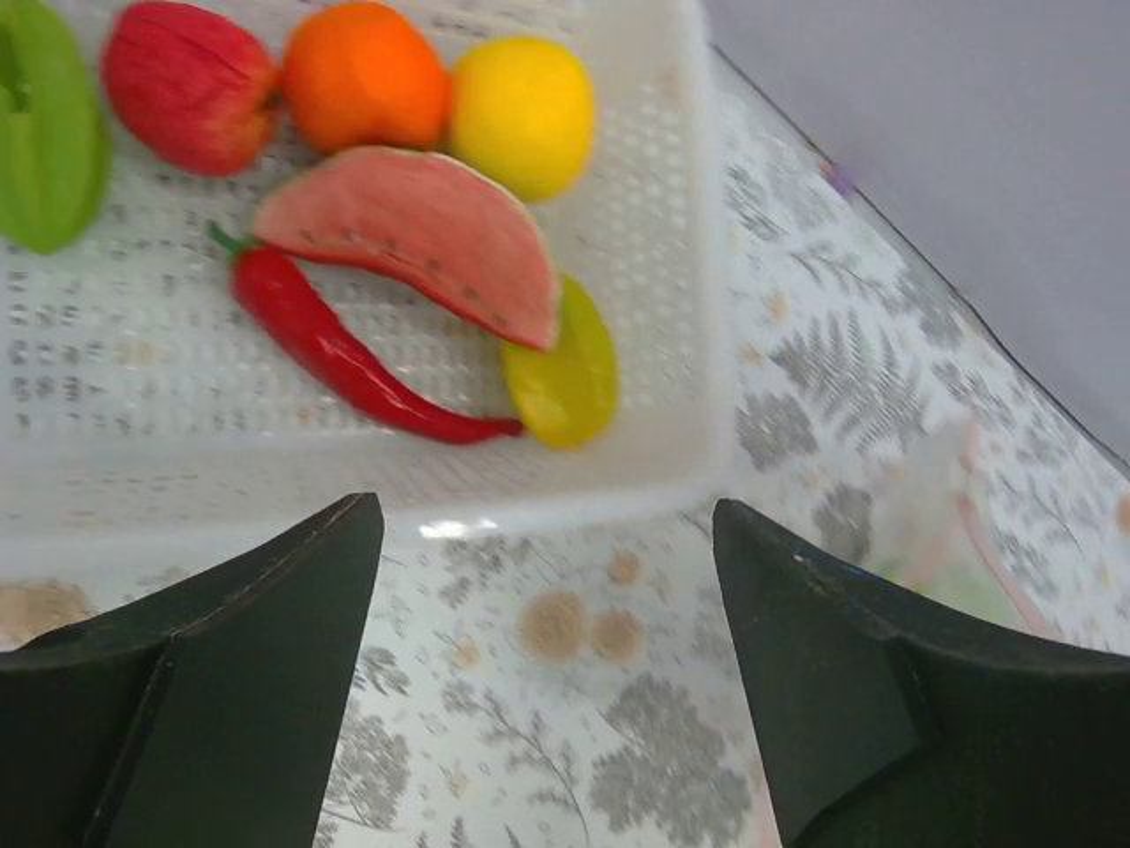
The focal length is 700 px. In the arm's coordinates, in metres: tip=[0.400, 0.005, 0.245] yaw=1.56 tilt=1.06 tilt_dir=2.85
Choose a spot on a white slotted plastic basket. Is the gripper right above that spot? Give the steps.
White slotted plastic basket: at (159, 419)
Spot straight below the gripper: (405, 512)
Error right in the image ≈ -0.089 m
Error up in the image ≈ 0.041 m
Image right, in the arm's axes = (cos(yaw), sin(yaw)) = (cos(1.56), sin(1.56)) = (0.011, 1.000)
Image up, in the arm's axes = (-sin(yaw), cos(yaw)) = (-1.000, 0.011)
Move = error right × image right + error up × image up = -0.089 × (0.011, 1.000) + 0.041 × (-1.000, 0.011) = (-0.042, -0.089) m
Goal = tip + move = (0.400, 0.005) + (-0.042, -0.089) = (0.358, -0.084) m
Distance to move = √((-0.042)² + (-0.089)²) = 0.098 m
Lined up (within 0.02 m)? 0.098 ≥ 0.02, so no
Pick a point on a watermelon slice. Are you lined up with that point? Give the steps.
Watermelon slice: at (406, 216)
Spot straight below the gripper: (405, 512)
Error right in the image ≈ 0.009 m
Error up in the image ≈ 0.136 m
Image right, in the arm's axes = (cos(yaw), sin(yaw)) = (cos(1.56), sin(1.56)) = (0.011, 1.000)
Image up, in the arm's axes = (-sin(yaw), cos(yaw)) = (-1.000, 0.011)
Move = error right × image right + error up × image up = 0.009 × (0.011, 1.000) + 0.136 × (-1.000, 0.011) = (-0.136, 0.010) m
Goal = tip + move = (0.400, 0.005) + (-0.136, 0.010) = (0.264, 0.015) m
Distance to move = √((-0.136)² + 0.010²) = 0.136 m
Lined up (within 0.02 m)? 0.136 ≥ 0.02, so no
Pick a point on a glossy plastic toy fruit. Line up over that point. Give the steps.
Glossy plastic toy fruit: at (53, 131)
Spot straight below the gripper: (405, 512)
Error right in the image ≈ -0.130 m
Error up in the image ≈ 0.146 m
Image right, in the arm's axes = (cos(yaw), sin(yaw)) = (cos(1.56), sin(1.56)) = (0.011, 1.000)
Image up, in the arm's axes = (-sin(yaw), cos(yaw)) = (-1.000, 0.011)
Move = error right × image right + error up × image up = -0.130 × (0.011, 1.000) + 0.146 × (-1.000, 0.011) = (-0.147, -0.128) m
Goal = tip + move = (0.400, 0.005) + (-0.147, -0.128) = (0.253, -0.123) m
Distance to move = √((-0.147)² + (-0.128)²) = 0.195 m
Lined up already (within 0.02 m)? 0.195 ≥ 0.02, so no
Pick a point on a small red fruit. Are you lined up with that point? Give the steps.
Small red fruit: at (189, 78)
Spot straight below the gripper: (405, 512)
Error right in the image ≈ -0.084 m
Error up in the image ≈ 0.169 m
Image right, in the arm's axes = (cos(yaw), sin(yaw)) = (cos(1.56), sin(1.56)) = (0.011, 1.000)
Image up, in the arm's axes = (-sin(yaw), cos(yaw)) = (-1.000, 0.011)
Move = error right × image right + error up × image up = -0.084 × (0.011, 1.000) + 0.169 × (-1.000, 0.011) = (-0.170, -0.082) m
Goal = tip + move = (0.400, 0.005) + (-0.170, -0.082) = (0.230, -0.077) m
Distance to move = √((-0.170)² + (-0.082)²) = 0.189 m
Lined up (within 0.02 m)? 0.189 ≥ 0.02, so no
